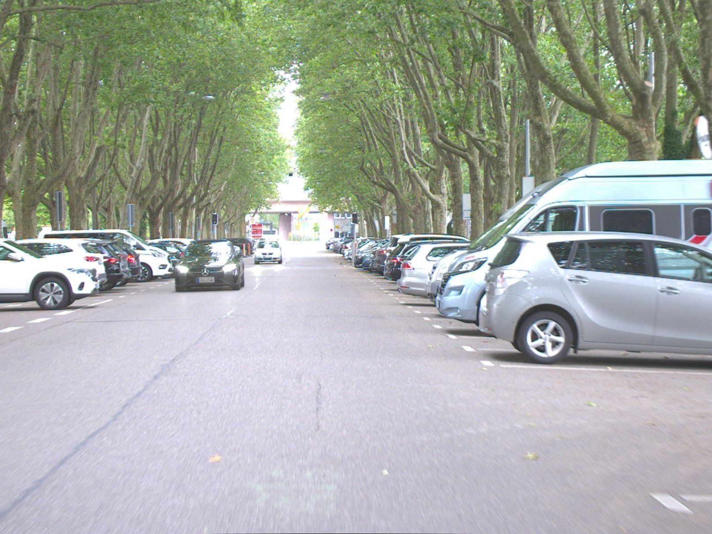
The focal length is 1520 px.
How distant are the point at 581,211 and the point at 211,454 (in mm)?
13244

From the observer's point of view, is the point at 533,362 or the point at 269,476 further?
the point at 533,362

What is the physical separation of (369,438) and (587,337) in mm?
7125

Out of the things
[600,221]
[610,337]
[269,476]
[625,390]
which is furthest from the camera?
[600,221]

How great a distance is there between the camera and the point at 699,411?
45.9 feet

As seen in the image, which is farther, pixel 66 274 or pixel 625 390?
pixel 66 274

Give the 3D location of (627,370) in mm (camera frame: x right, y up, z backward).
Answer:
(3224, -1212, -18159)

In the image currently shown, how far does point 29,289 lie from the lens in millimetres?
32479

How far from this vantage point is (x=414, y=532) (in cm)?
806

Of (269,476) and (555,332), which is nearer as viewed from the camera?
(269,476)

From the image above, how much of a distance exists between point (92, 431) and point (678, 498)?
16.2 feet

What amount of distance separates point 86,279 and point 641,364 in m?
16.6

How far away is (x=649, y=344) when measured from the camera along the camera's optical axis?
18163 millimetres

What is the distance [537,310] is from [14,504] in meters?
10.3

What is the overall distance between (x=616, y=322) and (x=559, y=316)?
69 cm

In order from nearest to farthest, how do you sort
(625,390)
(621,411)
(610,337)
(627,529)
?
(627,529) < (621,411) < (625,390) < (610,337)

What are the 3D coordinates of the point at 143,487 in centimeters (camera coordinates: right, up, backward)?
(-132, -136, -947)

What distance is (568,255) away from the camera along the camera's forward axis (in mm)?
18412

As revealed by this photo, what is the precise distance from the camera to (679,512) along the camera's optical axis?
28.7ft

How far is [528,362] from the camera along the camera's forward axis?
18423 millimetres

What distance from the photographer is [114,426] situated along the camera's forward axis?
1224 cm

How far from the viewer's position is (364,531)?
26.1 ft

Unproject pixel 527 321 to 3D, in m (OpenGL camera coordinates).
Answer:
(2.05, -0.64, -18.18)
